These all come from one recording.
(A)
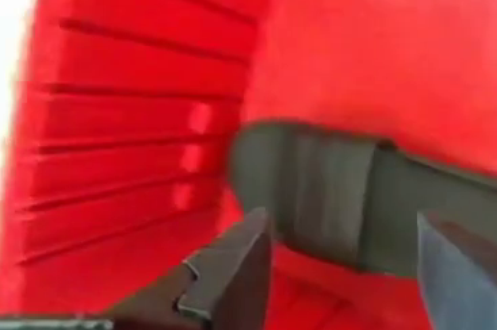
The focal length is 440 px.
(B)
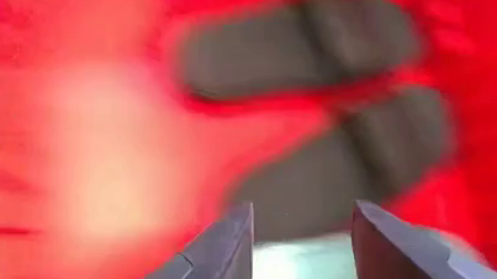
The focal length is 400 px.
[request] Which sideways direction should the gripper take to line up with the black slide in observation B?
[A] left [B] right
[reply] B
